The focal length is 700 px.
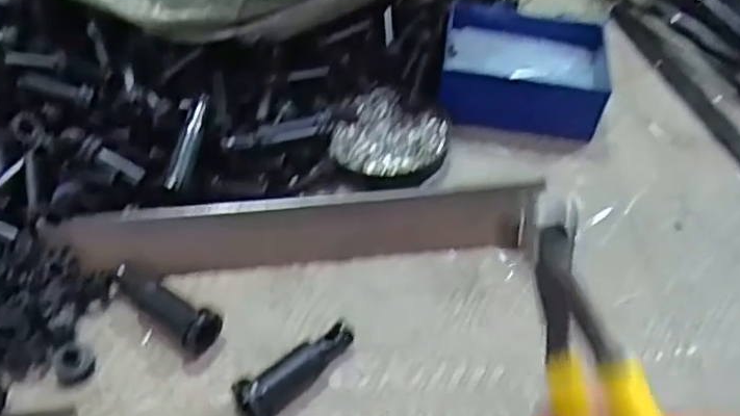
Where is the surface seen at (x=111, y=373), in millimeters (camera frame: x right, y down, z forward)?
(-127, 82, 343)

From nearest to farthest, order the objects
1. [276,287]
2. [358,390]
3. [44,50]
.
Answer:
[358,390]
[276,287]
[44,50]

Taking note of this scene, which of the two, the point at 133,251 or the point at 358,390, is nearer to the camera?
the point at 358,390

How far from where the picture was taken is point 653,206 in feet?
1.435

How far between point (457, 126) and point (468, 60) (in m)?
0.048

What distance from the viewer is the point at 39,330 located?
0.338 metres

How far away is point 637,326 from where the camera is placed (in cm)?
37.5

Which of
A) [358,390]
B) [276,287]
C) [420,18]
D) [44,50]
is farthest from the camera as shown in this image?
[420,18]

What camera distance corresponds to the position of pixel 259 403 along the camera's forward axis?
1.035 ft

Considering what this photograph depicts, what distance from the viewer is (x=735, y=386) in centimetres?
35.9

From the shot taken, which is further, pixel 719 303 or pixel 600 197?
pixel 600 197

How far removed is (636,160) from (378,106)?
176mm

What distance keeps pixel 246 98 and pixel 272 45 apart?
0.136 ft

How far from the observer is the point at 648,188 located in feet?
1.469

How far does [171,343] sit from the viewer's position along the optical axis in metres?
0.352

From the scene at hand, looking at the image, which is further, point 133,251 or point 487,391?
point 133,251

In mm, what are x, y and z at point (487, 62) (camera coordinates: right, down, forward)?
(83, -102, 492)

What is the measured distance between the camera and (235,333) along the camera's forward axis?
1.187ft

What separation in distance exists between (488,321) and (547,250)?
0.145 m

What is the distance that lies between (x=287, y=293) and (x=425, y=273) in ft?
0.255

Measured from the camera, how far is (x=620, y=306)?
38.0 cm

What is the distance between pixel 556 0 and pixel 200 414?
0.449 metres

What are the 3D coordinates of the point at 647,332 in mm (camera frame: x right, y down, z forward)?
(149, 67, 374)
